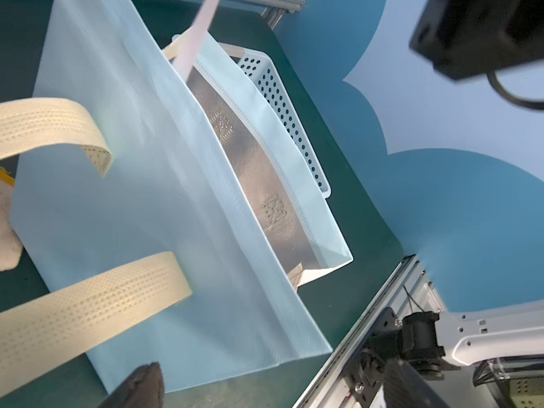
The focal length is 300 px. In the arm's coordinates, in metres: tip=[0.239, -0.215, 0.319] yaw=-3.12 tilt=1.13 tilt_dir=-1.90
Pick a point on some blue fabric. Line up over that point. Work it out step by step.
Blue fabric: pixel (167, 200)
Going straight down, the gripper lands at: (107, 382)
Offset right in the picture ~ -0.035 m (measured parallel to the ground, though from here the point appears right of the landing spot)
Offset up in the picture ~ 0.064 m
Picture right, in the arm's axes = (cos(yaw), sin(yaw)) = (cos(-3.12), sin(-3.12)) = (-1.000, -0.022)
Picture up, in the arm's axes = (-sin(yaw), cos(yaw)) = (0.022, -1.000)
Move = offset right * picture right + offset up * picture up = -0.035 * (-1.000, -0.022) + 0.064 * (0.022, -1.000) = (0.036, -0.063) m
New position = tip + move = (0.239, -0.215) + (0.036, -0.063) = (0.275, -0.278) m
Length of the move = sqrt(0.036**2 + (-0.063)**2) = 0.073 m
Lined up before the move (within 0.02 m)? 0.073 >= 0.02, so no
